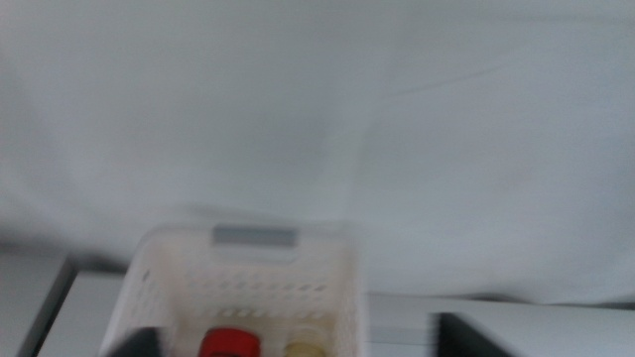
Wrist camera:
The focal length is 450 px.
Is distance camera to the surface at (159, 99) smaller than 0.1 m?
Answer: no
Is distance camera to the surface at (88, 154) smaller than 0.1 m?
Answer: no
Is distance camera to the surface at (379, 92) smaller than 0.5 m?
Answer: yes
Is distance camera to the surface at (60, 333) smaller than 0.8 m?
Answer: yes
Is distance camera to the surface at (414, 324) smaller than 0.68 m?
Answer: yes
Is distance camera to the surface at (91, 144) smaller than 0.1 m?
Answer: no
